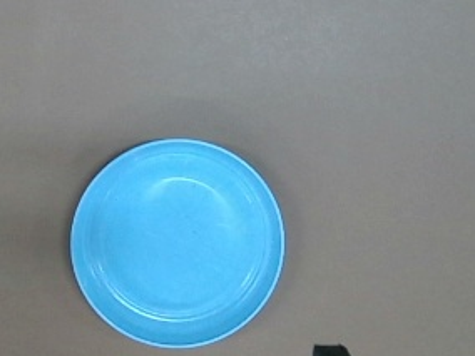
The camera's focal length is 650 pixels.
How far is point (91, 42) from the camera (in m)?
0.607
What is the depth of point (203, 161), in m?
0.609
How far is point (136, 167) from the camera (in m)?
0.610
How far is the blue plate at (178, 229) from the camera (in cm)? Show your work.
True size ≈ 19.7 cm
Opposite edges: (71, 243), (283, 243)
Size in the image = 283 - 71 = 212 px
Distance from the camera = focal length × true size / size in the image = 650 × 19.7 / 212 = 60.4 cm
